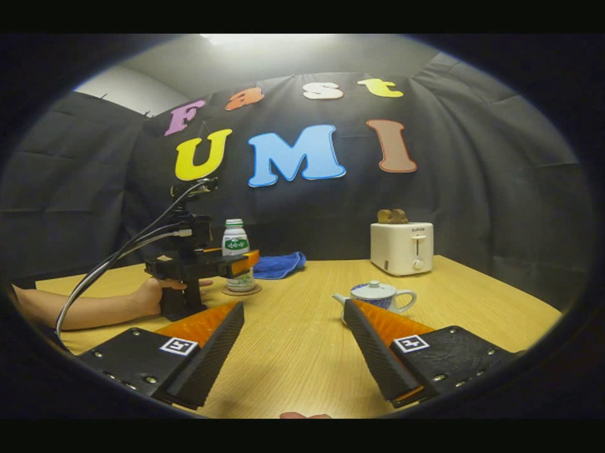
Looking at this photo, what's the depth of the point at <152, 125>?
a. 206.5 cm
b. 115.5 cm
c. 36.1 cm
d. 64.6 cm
d

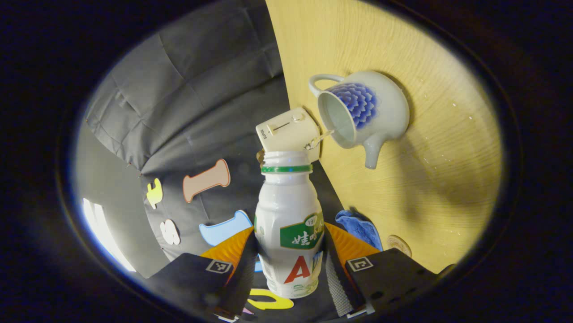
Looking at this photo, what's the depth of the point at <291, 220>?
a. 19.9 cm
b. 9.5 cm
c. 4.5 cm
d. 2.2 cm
b

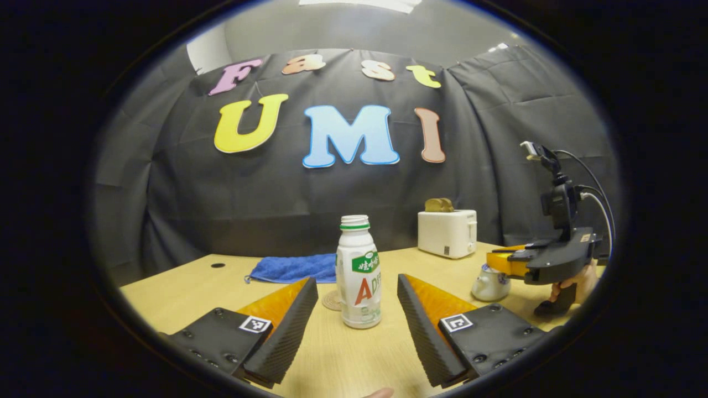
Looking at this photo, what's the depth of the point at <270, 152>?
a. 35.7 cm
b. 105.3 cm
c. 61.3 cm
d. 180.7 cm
c

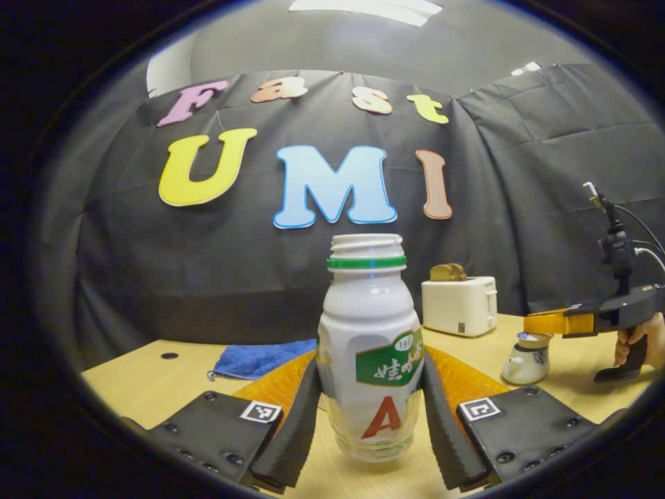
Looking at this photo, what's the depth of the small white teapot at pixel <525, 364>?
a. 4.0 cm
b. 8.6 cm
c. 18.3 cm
c

